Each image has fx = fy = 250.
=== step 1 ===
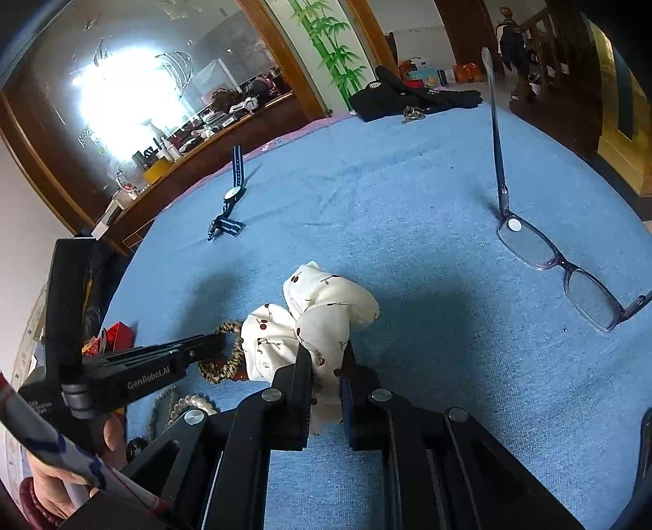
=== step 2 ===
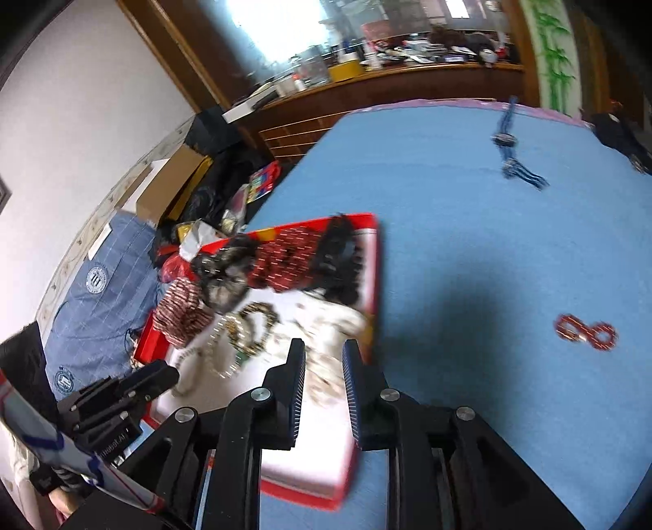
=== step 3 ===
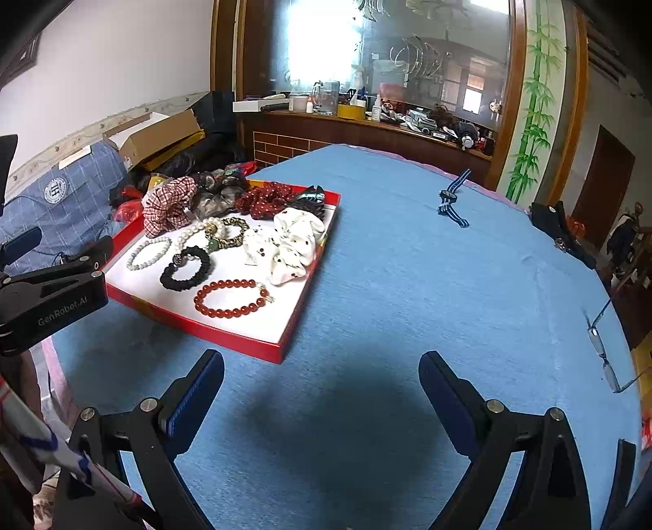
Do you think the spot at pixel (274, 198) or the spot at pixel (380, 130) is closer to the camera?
spot at pixel (274, 198)
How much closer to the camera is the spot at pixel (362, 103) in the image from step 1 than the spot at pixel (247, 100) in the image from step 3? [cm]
58.0
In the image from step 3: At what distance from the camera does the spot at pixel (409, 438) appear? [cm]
14.7
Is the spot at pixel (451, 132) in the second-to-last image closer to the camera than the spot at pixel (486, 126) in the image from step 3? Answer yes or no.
yes
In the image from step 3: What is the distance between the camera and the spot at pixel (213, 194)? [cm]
31.4
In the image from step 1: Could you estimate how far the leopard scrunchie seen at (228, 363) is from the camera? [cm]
19.2
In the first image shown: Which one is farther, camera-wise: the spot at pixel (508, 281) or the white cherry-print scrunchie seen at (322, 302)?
spot at pixel (508, 281)
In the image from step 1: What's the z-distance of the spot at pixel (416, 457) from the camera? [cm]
4.9
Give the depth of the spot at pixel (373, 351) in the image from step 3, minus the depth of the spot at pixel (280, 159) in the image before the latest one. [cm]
-90.2
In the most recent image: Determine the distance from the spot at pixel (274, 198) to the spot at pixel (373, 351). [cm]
24.0
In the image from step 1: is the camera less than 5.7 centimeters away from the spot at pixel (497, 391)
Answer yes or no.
no
